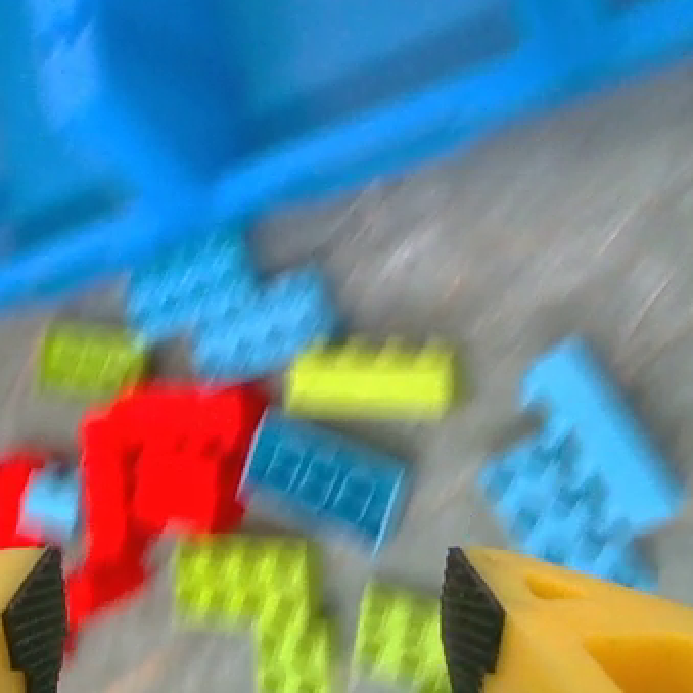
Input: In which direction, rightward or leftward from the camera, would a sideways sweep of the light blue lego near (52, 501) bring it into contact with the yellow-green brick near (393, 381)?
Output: rightward
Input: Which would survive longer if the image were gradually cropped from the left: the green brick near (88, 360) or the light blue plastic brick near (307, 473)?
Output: the light blue plastic brick
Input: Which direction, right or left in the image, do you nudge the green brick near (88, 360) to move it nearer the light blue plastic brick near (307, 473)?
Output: right
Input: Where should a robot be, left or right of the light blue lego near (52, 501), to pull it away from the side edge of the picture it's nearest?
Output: right
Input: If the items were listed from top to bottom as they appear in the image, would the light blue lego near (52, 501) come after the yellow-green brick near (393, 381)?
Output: yes
